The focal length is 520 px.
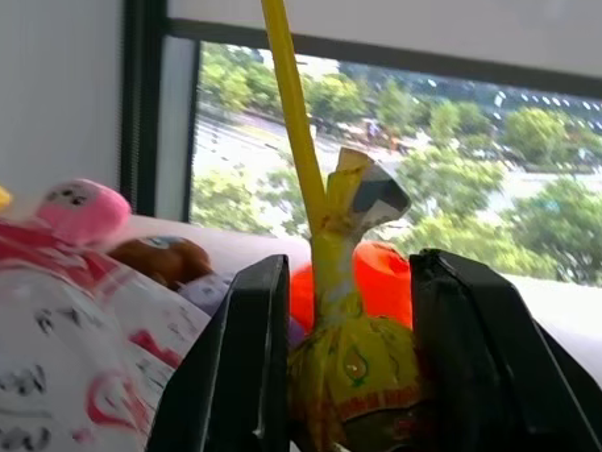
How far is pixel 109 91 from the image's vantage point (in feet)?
2.613

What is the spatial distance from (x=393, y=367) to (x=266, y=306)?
0.071ft

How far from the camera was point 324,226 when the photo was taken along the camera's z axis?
0.103 metres

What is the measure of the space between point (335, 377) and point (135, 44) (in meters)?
0.838

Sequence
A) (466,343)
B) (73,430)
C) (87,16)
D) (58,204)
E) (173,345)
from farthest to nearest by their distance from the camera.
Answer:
(87,16) → (58,204) → (173,345) → (73,430) → (466,343)

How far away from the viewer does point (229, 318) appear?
0.072 m

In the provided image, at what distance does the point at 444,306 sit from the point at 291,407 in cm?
2.7

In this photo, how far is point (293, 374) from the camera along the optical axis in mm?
80

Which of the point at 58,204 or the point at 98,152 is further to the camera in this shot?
the point at 98,152

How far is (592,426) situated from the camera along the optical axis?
0.062m

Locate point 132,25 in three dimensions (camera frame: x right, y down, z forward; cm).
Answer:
(-26.4, -31.4, 81.0)

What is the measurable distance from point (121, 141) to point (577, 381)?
0.799 m

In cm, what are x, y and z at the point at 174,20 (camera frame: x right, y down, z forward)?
(-20.1, -32.7, 82.2)

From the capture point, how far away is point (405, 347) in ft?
0.264

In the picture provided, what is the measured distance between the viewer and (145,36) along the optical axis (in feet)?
2.650

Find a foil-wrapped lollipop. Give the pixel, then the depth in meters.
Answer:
[351,373], 0.077 meters

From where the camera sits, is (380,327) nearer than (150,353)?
Yes

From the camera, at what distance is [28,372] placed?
0.526 ft
